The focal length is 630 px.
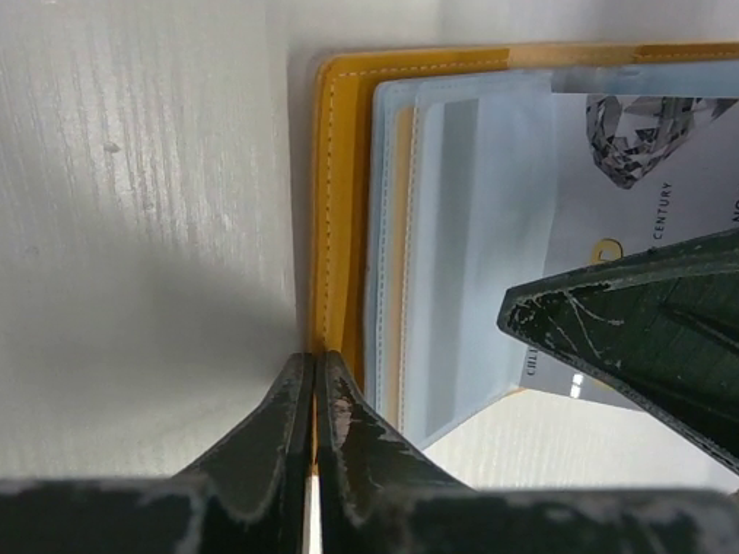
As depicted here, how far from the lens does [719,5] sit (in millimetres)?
204

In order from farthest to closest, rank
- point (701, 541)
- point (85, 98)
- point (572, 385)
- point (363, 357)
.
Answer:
1. point (572, 385)
2. point (363, 357)
3. point (85, 98)
4. point (701, 541)

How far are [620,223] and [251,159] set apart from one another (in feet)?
0.32

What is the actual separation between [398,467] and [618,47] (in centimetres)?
14.7

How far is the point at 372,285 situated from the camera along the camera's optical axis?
146 mm

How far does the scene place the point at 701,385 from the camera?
0.14 meters

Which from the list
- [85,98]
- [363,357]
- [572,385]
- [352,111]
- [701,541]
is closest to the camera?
[701,541]

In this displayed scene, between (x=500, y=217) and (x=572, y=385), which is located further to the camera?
(x=572, y=385)

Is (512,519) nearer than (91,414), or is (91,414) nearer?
(512,519)

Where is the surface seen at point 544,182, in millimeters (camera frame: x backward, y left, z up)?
(-168, -45, 24)

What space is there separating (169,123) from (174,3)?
20mm

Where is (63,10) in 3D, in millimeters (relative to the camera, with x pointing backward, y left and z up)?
(-98, 49, 43)

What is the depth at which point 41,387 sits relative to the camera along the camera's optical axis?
11.4 cm

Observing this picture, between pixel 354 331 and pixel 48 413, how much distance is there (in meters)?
0.07

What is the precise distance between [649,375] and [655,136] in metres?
0.06

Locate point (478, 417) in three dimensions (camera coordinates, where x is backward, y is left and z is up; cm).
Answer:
(-19.8, -3.3, -4.4)

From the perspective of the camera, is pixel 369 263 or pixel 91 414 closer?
pixel 91 414

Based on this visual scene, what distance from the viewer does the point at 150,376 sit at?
0.13 metres

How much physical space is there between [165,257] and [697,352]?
10.9 cm

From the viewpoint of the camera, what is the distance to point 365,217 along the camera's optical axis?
142 millimetres

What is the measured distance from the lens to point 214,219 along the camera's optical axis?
12.4 cm

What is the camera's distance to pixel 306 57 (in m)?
0.13

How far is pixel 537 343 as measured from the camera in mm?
148
